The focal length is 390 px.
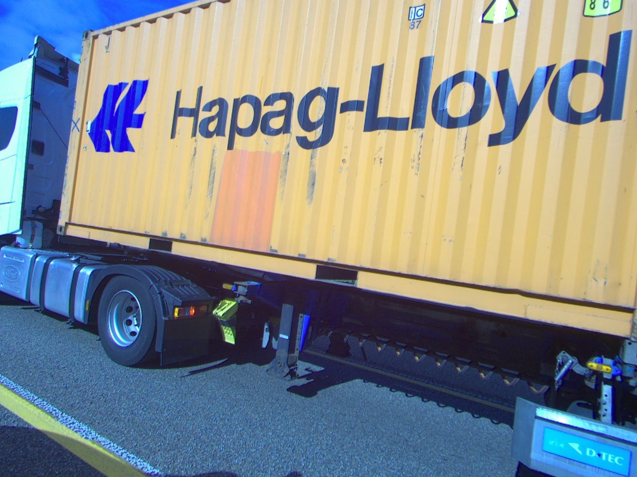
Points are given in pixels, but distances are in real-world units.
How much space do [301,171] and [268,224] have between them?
538 millimetres

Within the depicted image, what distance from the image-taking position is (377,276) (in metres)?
2.92

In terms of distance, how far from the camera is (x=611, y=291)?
225cm

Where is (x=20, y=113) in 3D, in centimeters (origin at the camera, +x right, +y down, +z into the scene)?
(-434, -176, 557)

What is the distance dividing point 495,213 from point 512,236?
0.58 ft

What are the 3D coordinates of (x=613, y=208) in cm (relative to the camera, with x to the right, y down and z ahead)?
(166, -16, 230)

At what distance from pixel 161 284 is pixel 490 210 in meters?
3.12

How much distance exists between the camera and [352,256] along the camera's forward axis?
3005 mm

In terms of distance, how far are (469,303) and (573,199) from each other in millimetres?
840

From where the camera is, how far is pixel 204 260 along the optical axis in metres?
3.77

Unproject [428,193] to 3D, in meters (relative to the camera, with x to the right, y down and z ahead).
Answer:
(0.76, -0.30, 2.77)

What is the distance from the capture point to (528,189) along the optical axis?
251 centimetres

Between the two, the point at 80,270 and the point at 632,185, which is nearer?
the point at 632,185

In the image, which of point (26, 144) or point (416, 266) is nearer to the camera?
point (416, 266)

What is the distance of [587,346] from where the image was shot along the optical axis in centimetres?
309

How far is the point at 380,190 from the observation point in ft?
9.70

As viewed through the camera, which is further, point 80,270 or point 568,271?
point 80,270

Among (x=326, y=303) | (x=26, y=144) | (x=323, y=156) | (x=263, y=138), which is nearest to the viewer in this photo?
(x=323, y=156)

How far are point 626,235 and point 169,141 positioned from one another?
3.89m

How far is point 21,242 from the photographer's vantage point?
18.1 ft

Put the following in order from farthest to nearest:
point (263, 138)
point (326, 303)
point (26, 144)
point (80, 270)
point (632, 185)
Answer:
point (26, 144)
point (80, 270)
point (326, 303)
point (263, 138)
point (632, 185)

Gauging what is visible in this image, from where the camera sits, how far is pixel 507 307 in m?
2.51

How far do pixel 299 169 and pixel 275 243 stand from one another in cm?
65
